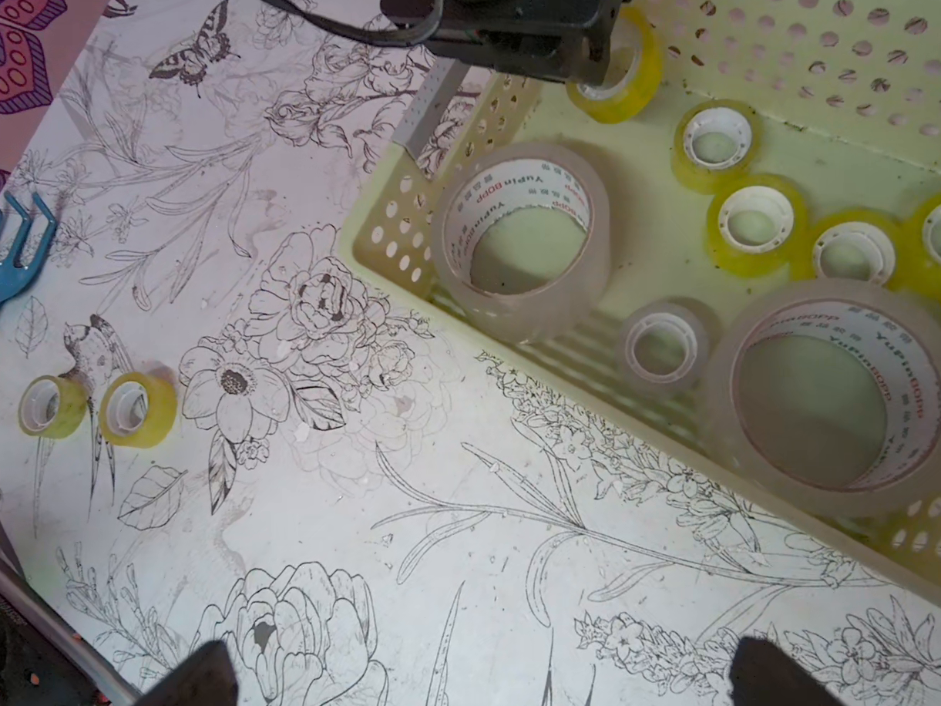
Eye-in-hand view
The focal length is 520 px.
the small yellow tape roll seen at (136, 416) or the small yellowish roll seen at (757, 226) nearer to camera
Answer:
Closer: the small yellowish roll
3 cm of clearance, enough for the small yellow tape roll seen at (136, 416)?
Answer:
No
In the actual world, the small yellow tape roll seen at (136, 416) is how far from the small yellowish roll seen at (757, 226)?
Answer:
About 42.2 cm, straight-line.
